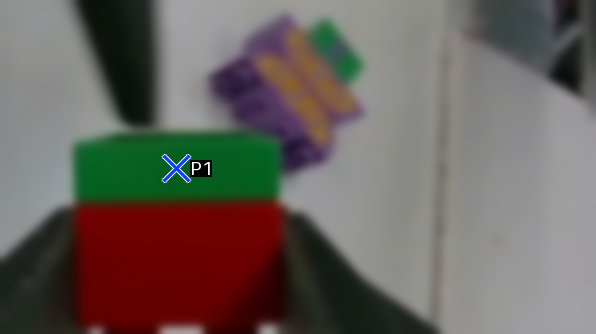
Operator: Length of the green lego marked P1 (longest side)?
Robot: Approximately 3.1 cm.
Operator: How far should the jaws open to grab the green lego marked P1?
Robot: 1.1 cm, roughly.
